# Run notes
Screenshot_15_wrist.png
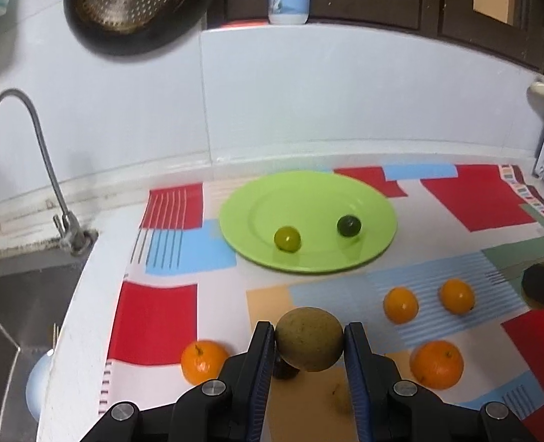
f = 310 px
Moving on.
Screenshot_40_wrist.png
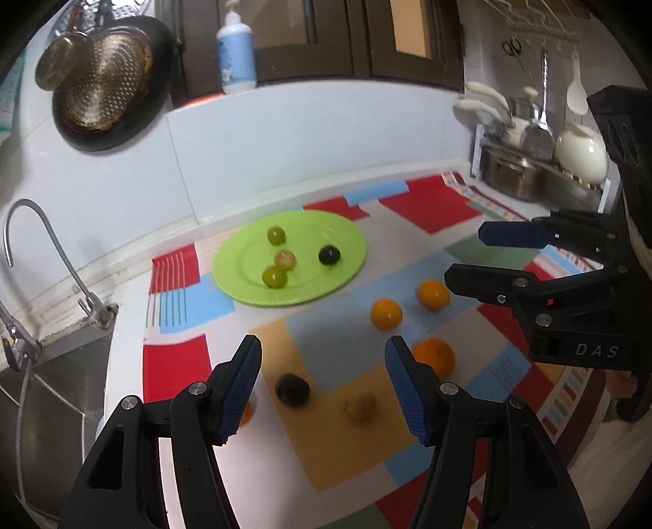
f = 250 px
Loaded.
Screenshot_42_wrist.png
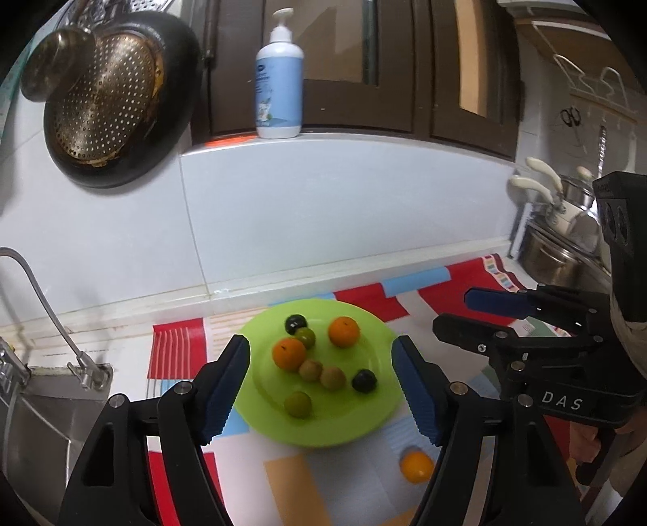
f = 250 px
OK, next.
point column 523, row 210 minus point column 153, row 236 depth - 9.0 inches
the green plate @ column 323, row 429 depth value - 8.4 inches
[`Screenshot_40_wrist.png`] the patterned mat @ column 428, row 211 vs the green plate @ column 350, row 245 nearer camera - the green plate
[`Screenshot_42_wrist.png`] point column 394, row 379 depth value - 10.2 inches
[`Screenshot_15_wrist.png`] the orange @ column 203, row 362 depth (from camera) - 7.8 inches
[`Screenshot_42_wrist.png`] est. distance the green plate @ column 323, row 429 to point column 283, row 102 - 14.3 inches
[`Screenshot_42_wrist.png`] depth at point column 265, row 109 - 9.6 inches
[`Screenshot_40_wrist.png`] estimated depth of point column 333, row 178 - 18.0 inches
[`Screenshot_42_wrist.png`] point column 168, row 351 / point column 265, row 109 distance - 13.3 inches
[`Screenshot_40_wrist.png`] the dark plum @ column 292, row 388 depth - 7.3 inches
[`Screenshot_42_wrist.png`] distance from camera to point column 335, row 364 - 11.5 inches
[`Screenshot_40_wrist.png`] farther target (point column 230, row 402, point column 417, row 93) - point column 417, row 93
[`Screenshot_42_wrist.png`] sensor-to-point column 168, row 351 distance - 11.3 inches
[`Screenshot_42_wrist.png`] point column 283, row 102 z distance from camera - 9.5 inches
